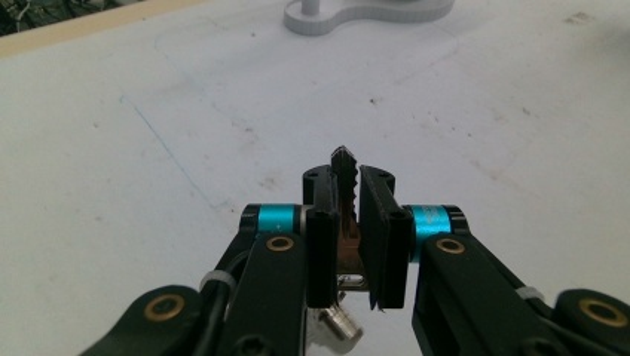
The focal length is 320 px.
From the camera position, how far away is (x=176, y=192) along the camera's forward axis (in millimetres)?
224

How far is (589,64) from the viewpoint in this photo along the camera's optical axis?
35.8 centimetres

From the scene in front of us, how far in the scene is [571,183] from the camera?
0.832ft

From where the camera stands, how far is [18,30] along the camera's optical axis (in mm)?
1185

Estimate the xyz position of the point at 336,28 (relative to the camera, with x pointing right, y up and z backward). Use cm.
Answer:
(2.4, 17.0, -36.5)

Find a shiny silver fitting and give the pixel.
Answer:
[338,324]

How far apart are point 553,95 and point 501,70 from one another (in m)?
0.055

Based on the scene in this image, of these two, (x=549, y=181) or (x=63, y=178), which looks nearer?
(x=63, y=178)

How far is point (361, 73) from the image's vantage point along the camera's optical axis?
0.318 metres

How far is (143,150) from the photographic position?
0.244 m

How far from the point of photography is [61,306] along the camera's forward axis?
0.576 ft

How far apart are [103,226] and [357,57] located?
27.2 centimetres

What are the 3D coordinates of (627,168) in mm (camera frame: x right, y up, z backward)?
(260, 8, -267)

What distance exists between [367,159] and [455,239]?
0.182 metres

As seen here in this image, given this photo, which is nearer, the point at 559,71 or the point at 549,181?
the point at 549,181

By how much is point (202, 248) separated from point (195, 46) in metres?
0.225

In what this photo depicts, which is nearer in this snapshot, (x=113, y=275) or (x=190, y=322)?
(x=190, y=322)

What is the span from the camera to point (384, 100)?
0.975 feet
